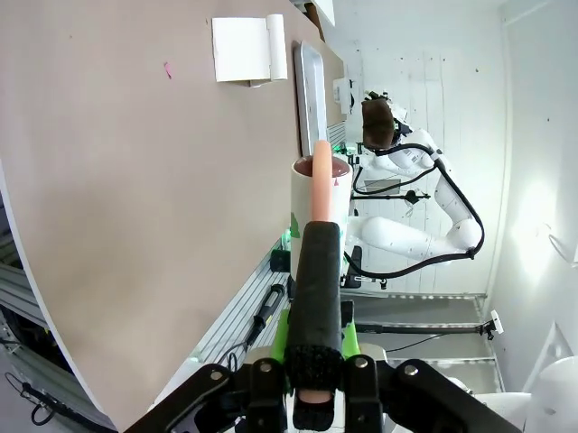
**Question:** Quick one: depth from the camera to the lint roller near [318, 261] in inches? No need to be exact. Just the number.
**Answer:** 6

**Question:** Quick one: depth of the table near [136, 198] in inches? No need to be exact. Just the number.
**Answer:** 12

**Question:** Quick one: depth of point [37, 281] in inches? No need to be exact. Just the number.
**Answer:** 8

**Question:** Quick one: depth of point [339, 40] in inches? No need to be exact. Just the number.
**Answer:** 139

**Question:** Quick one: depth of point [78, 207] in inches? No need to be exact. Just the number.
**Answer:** 9

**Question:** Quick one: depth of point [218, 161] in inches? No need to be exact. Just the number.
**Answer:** 18

